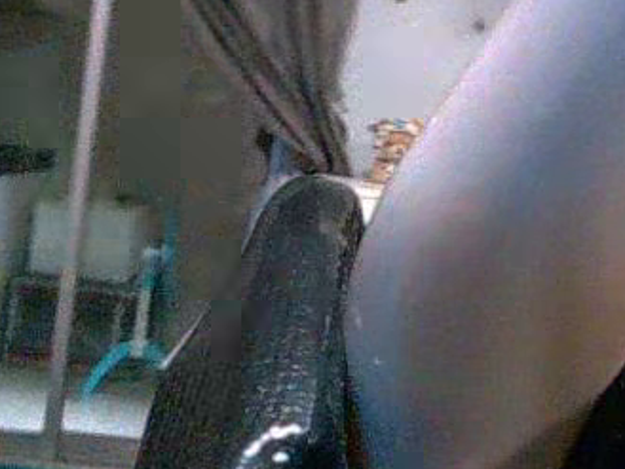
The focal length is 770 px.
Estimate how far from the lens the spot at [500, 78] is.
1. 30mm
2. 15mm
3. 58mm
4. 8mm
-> 3. 58mm
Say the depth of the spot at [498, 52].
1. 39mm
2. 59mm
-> 2. 59mm
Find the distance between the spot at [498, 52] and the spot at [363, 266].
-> 21mm
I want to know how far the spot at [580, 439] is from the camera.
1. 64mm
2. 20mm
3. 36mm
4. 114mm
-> 1. 64mm
